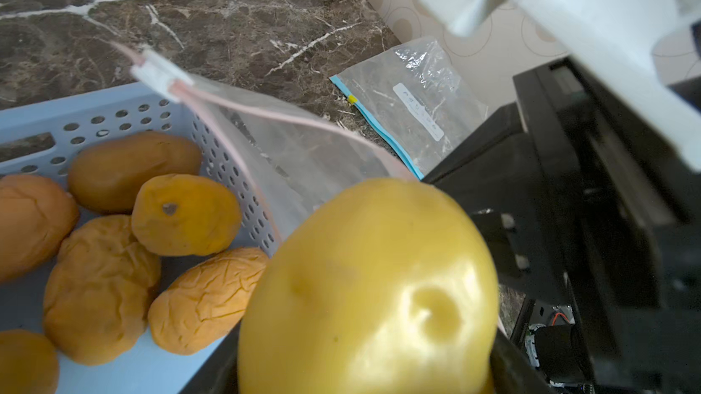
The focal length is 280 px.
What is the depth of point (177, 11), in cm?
36.9
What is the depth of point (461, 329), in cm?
6.4
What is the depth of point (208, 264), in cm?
21.4
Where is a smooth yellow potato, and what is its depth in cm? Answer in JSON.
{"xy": [368, 301], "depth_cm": 6.0}
